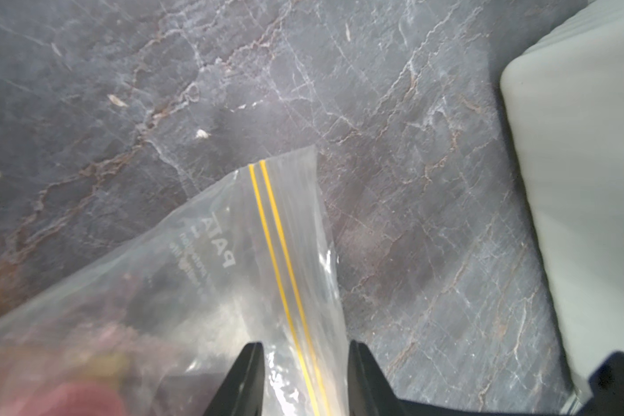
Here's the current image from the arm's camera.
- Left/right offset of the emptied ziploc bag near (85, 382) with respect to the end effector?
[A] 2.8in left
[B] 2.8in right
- A
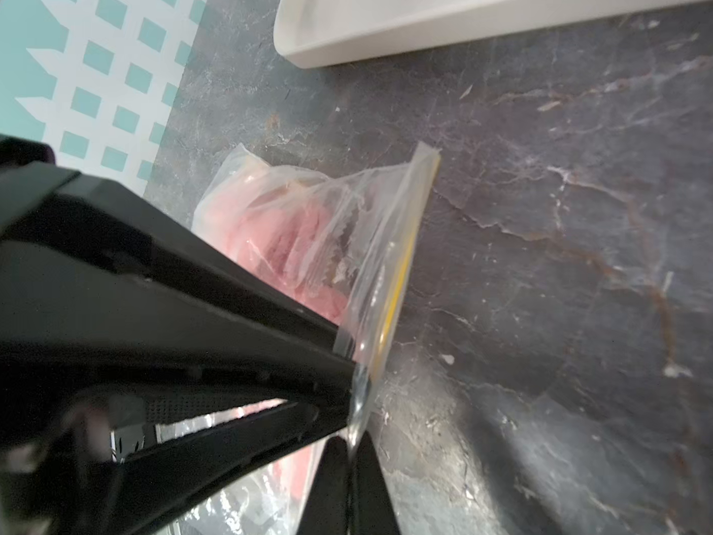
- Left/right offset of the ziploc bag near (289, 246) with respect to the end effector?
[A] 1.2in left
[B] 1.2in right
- A
